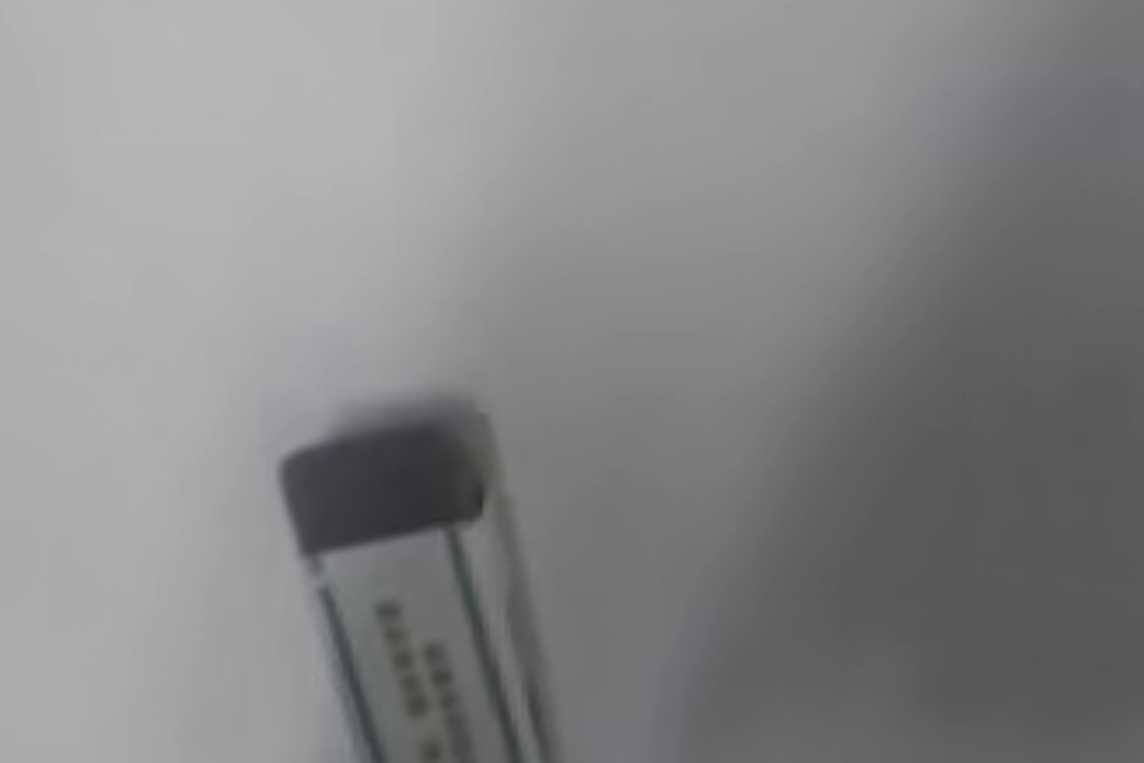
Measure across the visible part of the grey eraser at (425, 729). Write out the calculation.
Real span ~ 1.7 cm
Edges: (358, 748), (547, 696)
Apparent span = sqrt((547 - 358)**2 + (748 - 696)**2) = 196 px
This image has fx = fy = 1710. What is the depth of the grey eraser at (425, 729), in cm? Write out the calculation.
Depth = focal length * real span / apparent span = 1710 * 1.7 / 196 = 14.8 cm
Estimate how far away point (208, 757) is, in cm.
16.0
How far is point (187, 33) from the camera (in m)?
0.135
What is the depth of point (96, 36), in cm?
13.6
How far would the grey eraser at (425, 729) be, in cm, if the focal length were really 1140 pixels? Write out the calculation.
Depth = focal length * real span / apparent span = 1140 * 1.7 / 196 = 9.9 cm
